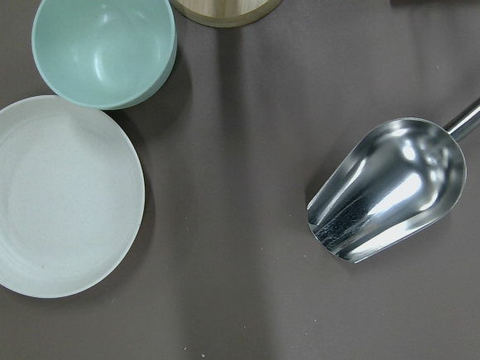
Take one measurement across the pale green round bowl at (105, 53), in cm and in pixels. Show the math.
True size ≈ 13.1 cm
Opposite edges: (33, 55), (175, 55)
Size in pixels = 175 - 33 = 142 px
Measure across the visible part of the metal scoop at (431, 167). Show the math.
True size ≈ 8.5 cm
Opposite edges: (406, 118), (452, 206)
Size in pixels = √((452 - 406)² + (206 - 118)²) = 99 px
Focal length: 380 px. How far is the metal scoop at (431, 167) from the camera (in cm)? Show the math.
Depth = focal length · true size / size in pixels = 380 · 8.5 / 99 = 32.6 cm
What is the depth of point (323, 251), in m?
0.38
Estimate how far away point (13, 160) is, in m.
0.40
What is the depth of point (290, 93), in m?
0.38
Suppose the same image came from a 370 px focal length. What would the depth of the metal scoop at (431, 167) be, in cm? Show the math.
Depth = focal length · true size / size in pixels = 370 · 8.5 / 99 = 31.8 cm
